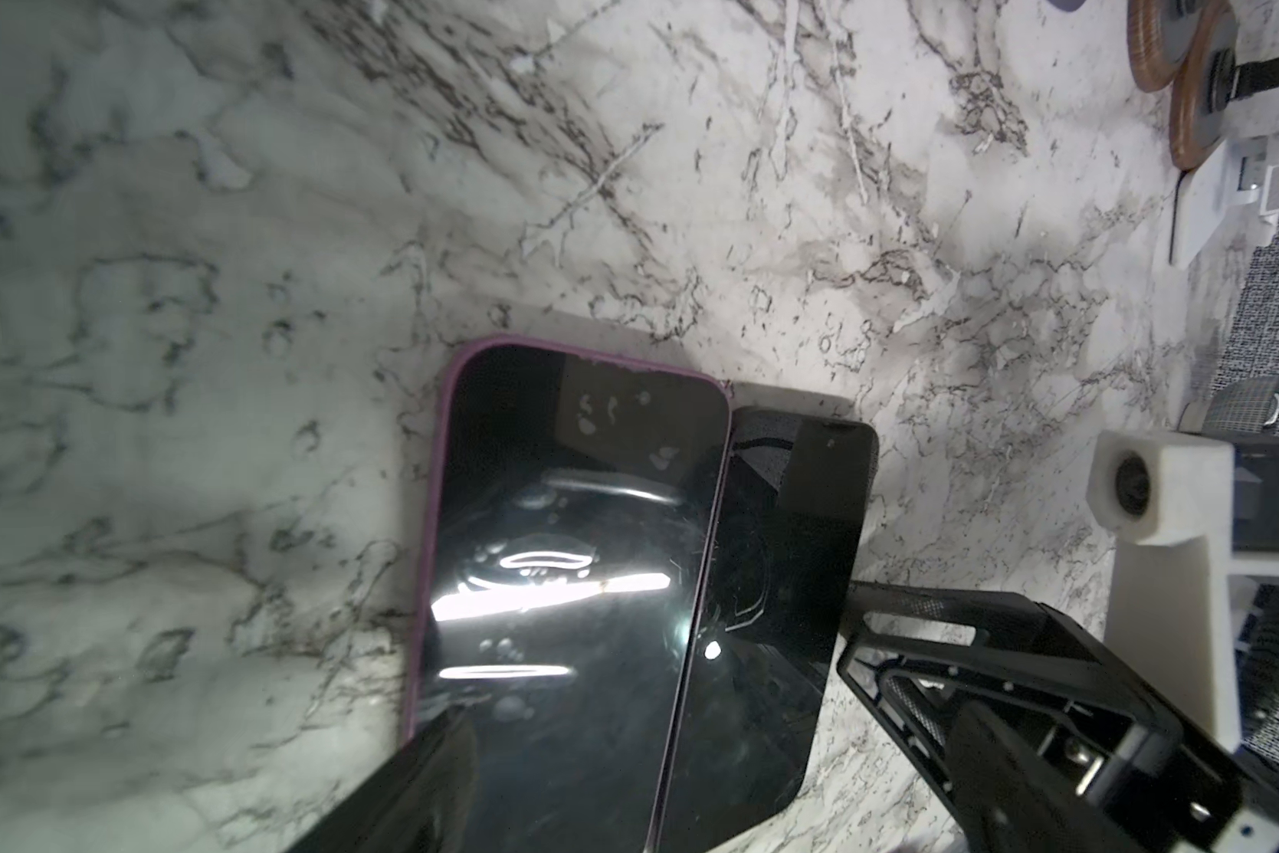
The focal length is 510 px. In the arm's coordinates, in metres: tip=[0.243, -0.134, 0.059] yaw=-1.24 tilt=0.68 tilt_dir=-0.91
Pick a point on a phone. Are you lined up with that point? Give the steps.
Phone: pixel (803, 464)
Spot straight below the gripper: (594, 620)
Offset right in the picture ≈ 0.073 m
Offset up in the picture ≈ 0.025 m
Picture right, in the arm's axes = (cos(yaw), sin(yaw)) = (cos(-1.24), sin(-1.24)) = (0.325, -0.946)
Picture up, in the arm's axes = (-sin(yaw), cos(yaw)) = (0.946, 0.325)
Move = offset right * picture right + offset up * picture up = 0.073 * (0.325, -0.946) + 0.025 * (0.946, 0.325) = (0.047, -0.061) m
Goal = tip + move = (0.243, -0.134) + (0.047, -0.061) = (0.290, -0.195) m
Distance to move = sqrt(0.047^2 + (-0.061)^2) = 0.077 m
Lined up (within 0.02 m)? 0.077 >= 0.02, so no
